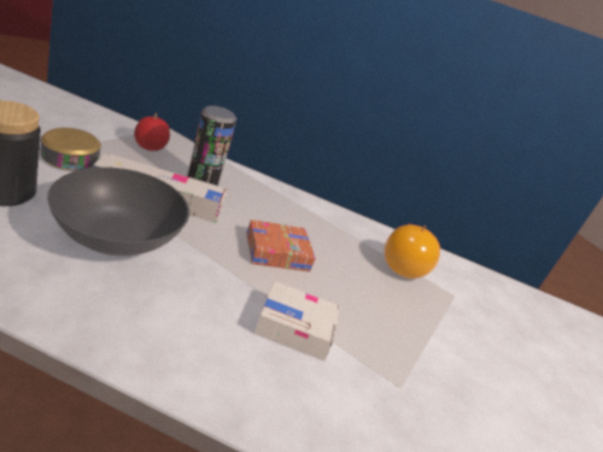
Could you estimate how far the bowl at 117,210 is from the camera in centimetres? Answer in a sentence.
The bowl at 117,210 appears at a camera distance of 69.6 cm.

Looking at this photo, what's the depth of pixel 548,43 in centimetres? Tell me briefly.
Pixel 548,43 has a depth from the camera of 104.2 cm.

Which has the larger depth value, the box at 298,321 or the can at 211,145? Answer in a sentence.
Comparing how far the box at 298,321 and the can at 211,145 are from the camera, the farther is the can.

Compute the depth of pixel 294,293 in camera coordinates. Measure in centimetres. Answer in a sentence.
From the viewpoint of this photo, pixel 294,293 is 63.0 cm away.

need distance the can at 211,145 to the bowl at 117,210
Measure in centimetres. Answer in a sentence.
Going straight from the can at 211,145 to the bowl at 117,210 covers 17.0 cm.

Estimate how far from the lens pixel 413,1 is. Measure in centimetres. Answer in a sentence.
Seen from the camera, pixel 413,1 lies at a depth of 107.0 cm.

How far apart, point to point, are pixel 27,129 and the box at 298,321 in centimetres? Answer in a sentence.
A string stretched from pixel 27,129 to the box at 298,321 would measure 39.5 cm.

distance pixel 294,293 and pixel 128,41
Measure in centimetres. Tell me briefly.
Pixel 294,293 and pixel 128,41 are 95.5 cm apart.

